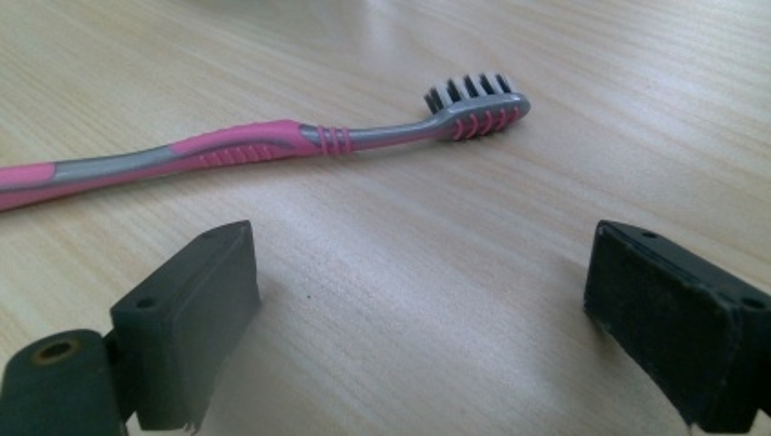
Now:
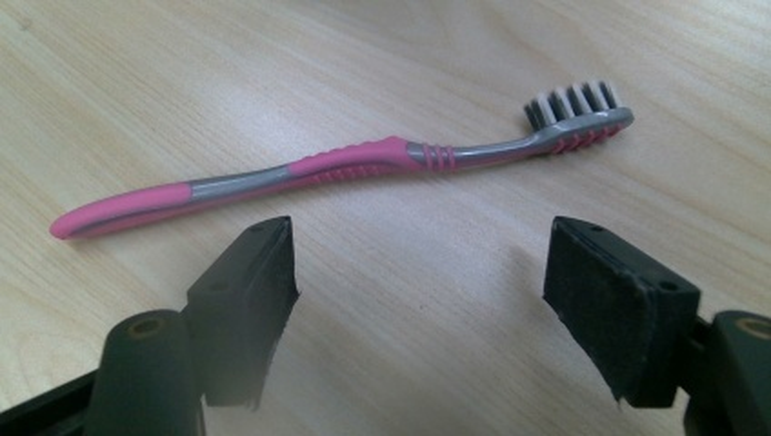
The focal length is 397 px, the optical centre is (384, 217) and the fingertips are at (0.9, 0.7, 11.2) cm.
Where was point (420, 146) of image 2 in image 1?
[314, 128]
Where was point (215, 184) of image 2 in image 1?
[84, 165]
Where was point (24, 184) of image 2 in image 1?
out of view
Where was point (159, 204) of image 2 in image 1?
[9, 183]
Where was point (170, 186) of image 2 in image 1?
[29, 167]
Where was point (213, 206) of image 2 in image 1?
[82, 192]
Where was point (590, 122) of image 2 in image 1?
[485, 103]
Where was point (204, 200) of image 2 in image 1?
[68, 183]
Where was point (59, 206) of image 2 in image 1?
out of view
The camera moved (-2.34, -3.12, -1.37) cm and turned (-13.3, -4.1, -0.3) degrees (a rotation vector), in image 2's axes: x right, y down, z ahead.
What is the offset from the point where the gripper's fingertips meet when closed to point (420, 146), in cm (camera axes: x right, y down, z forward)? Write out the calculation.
Match in image 1: (314, 128)
Lens distortion: small
Corrected for the turn = (314, 128) rotated by (13.3, 4.1, 0.3) degrees = (339, 25)
Disparity in y = 25 − 146 = -121 px
Pixels from centre = 25 − 217 = -192 px
Depth = (focal length × move down − pixels from centre × move ahead) ÷ disparity = (397 × (-3.12) − (-192) × (-1.37)) ÷ (-121) = (-1238.64 − 263.04) ÷ (-121) = -1501.68 ÷ (-121) = 12.4 cm
Right of the camera = (x − centre x) × depth ÷ focal length = (420 − 384) × 12.4 ÷ 397 = 1.1 cm
Down from the camera = (y − centre y) × depth ÷ focal length = (146 − 217) × 12.4 ÷ 397 = -2.2 cm
From the fingertips = (right, down, depth) − fingertips = (1.1, -2.2, 12.4) − (0.9, 0.7, 11.2) = (0.2, -2.9, 1.2) cm
Between the fingers? no
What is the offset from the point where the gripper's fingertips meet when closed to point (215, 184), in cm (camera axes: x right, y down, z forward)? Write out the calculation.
Match in image 1: (84, 165)
Lens distortion: small
Corrected for the turn = (84, 165) rotated by (13.3, 4.1, 0.3) degrees = (111, 70)
Disparity in y = 70 − 184 = -114 px
Pixels from centre = 70 − 217 = -147 px
Depth = (focal length × move down − pixels from centre × move ahead) ÷ disparity = (397 × (-3.12) − (-147) × (-1.37)) ÷ (-114) = (-1238.64 − 201.39) ÷ (-114) = -1440.03 ÷ (-114) = 12.6 cm
Right of the camera = (x − centre x) × depth ÷ focal length = (215 − 384) × 12.6 ÷ 397 = -5.4 cm
Down from the camera = (y − centre y) × depth ÷ focal length = (184 − 217) × 12.6 ÷ 397 = -1.0 cm
From the fingertips = (right, down, depth) − fingertips = (-5.4, -1.0, 12.6) − (0.9, 0.7, 11.2) = (-6.3, -1.7, 1.4) cm
Between the fingers? no
